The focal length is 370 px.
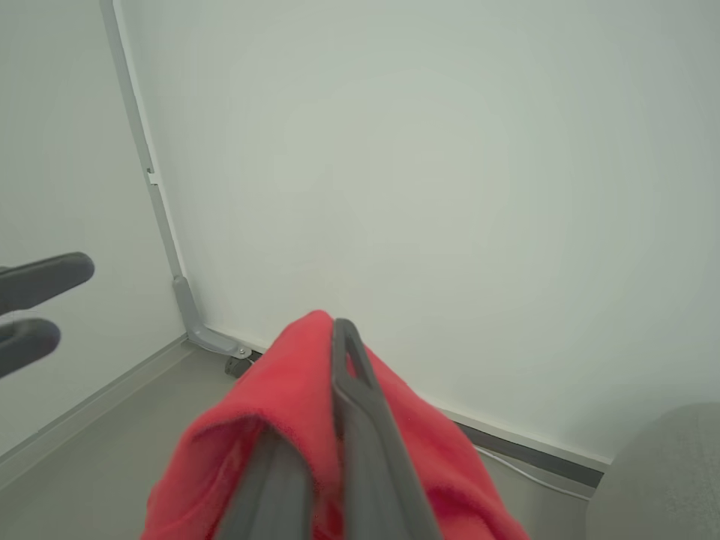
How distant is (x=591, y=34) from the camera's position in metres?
0.441

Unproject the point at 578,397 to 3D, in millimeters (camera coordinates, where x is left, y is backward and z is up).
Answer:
(-363, -630, -214)

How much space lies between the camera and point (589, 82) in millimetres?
460

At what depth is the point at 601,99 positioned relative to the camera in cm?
46.2

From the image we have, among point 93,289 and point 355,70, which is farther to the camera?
point 93,289

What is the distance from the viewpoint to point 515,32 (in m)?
0.471

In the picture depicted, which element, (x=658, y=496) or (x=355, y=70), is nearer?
(x=658, y=496)

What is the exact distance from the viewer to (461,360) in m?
0.699

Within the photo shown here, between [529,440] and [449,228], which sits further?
[529,440]

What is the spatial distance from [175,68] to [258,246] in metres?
0.372

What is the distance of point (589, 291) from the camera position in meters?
0.555

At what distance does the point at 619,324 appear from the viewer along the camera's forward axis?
1.825 ft

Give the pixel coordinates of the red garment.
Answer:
(285, 382)

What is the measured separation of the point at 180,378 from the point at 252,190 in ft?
1.791

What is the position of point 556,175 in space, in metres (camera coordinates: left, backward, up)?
(-0.254, -0.513, 0.123)

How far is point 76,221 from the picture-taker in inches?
26.65

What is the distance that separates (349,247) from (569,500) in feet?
1.983

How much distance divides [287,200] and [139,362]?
568 mm
